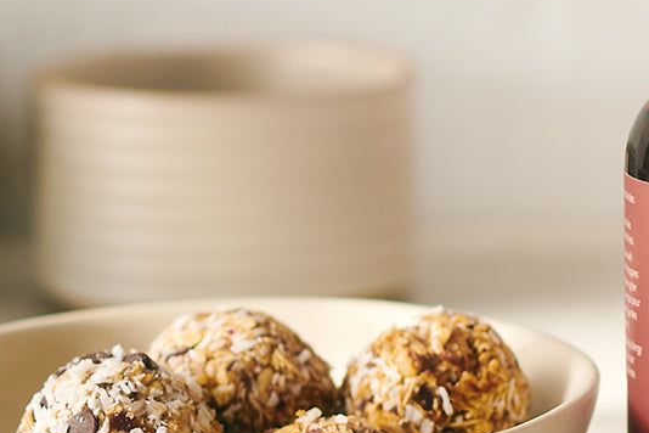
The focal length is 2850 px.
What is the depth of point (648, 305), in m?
0.486
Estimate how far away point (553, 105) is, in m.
0.802
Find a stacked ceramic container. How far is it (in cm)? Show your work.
Pixel: (224, 172)
Opposite edges: (38, 184), (408, 161)
Span in the image = √((408 − 38)² + (184 − 161)²) = 371 px
Physical span ≈ 8.9 cm
Distance from the camera = focal length × physical span / span in the image = 2850 × 8.9 / 371 = 68.4 cm
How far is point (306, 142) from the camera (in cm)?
68.1
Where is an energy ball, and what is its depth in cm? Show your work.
Pixel: (120, 416)
Opposite edges: (27, 405), (223, 427)
Span in the image = √((223 − 27)² + (427 − 405)²) = 197 px
Physical span ≈ 3.3 cm
Distance from the camera = focal length × physical span / span in the image = 2850 × 3.3 / 197 = 47.7 cm
